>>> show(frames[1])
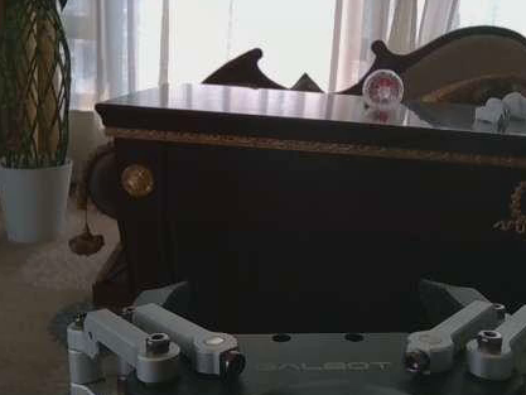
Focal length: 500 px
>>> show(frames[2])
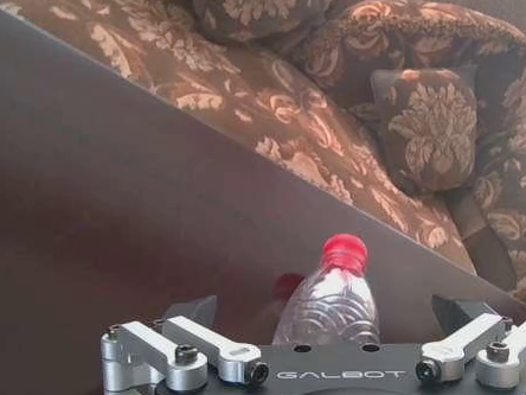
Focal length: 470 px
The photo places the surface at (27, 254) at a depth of 24.8 centimetres.
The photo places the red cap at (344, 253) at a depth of 31.4 centimetres.
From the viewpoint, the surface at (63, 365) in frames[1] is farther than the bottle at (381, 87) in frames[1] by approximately 59.5 centimetres.
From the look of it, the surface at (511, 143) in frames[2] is 143.8 centimetres from the camera.
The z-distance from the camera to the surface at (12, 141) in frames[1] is 222.5 centimetres.
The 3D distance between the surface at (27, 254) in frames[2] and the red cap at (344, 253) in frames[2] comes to 18.7 centimetres.
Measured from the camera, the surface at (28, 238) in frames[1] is 226.9 centimetres away.
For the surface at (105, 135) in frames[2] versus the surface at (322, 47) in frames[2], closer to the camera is the surface at (105, 135) in frames[2].
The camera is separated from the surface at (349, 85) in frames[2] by 138.0 centimetres.
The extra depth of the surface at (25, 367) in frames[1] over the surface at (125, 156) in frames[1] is 77.5 centimetres.
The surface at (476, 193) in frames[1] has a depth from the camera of 67.1 centimetres.
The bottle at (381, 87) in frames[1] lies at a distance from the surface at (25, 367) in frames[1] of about 125.1 centimetres.
